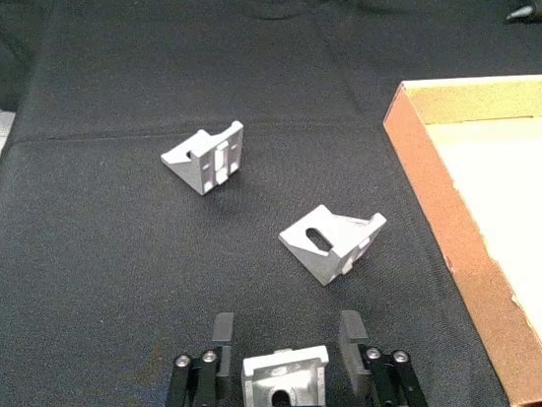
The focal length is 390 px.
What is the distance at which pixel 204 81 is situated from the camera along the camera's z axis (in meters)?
0.30

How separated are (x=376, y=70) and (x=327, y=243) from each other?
6.99 inches

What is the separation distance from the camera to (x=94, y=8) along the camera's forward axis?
33.3 cm

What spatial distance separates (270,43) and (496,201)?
217mm

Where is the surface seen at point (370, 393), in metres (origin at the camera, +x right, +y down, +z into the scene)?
(0.034, 0.065, 0.134)

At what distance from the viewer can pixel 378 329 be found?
0.697ft

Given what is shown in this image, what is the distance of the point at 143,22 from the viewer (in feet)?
1.08

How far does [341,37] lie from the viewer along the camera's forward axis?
351 millimetres

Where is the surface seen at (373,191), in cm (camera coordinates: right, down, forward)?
(6.9, -0.8, 26.2)

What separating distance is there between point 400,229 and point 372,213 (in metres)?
0.02

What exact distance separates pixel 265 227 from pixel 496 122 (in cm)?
21.1

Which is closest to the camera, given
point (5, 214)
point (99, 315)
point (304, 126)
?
point (99, 315)

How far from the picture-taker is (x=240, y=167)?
26.0cm

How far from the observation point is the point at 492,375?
0.676 feet

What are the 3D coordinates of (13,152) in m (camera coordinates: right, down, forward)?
(-0.169, -0.034, 0.247)

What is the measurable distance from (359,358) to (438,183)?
0.14 m

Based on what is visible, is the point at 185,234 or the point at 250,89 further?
the point at 250,89

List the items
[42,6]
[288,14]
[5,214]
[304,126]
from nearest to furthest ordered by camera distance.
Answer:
[5,214] < [304,126] < [288,14] < [42,6]

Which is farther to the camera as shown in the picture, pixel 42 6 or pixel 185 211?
pixel 42 6

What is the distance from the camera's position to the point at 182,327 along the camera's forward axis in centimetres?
20.1

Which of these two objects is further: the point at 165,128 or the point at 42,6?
the point at 42,6

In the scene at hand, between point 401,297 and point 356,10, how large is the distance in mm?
289

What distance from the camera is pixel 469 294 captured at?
22.1 centimetres
